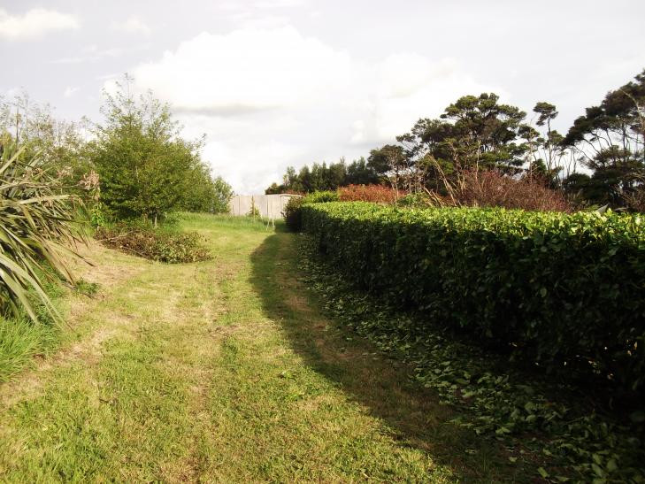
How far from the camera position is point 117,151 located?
44.1 feet

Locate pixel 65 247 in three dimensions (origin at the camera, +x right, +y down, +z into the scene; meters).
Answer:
(-2.87, 0.06, 4.89)

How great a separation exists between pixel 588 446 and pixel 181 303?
622cm

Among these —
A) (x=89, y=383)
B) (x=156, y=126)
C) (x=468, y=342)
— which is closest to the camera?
(x=89, y=383)

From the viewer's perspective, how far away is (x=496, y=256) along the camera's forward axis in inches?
179

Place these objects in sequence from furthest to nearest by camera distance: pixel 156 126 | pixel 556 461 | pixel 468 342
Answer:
pixel 156 126 → pixel 468 342 → pixel 556 461

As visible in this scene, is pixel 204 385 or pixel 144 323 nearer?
pixel 204 385

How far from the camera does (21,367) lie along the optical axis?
406 centimetres

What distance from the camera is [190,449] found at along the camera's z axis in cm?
344

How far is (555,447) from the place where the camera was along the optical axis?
321cm

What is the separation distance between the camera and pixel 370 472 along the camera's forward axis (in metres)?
3.10

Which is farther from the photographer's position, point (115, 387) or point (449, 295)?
point (449, 295)

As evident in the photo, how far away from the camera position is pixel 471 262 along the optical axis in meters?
4.91

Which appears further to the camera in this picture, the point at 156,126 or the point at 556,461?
the point at 156,126

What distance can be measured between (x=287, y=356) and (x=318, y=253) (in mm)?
7946

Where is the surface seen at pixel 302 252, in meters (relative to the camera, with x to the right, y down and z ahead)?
(-0.64, 0.33, 13.72)

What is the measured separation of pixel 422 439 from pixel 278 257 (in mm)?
9750

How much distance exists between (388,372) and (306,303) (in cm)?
333

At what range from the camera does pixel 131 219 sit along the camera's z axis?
13639 millimetres

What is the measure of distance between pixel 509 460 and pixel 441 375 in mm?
1532

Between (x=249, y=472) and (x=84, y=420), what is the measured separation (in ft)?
5.14

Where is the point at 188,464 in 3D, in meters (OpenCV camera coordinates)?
(-0.99, 1.65, 3.26)

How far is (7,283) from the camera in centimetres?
360
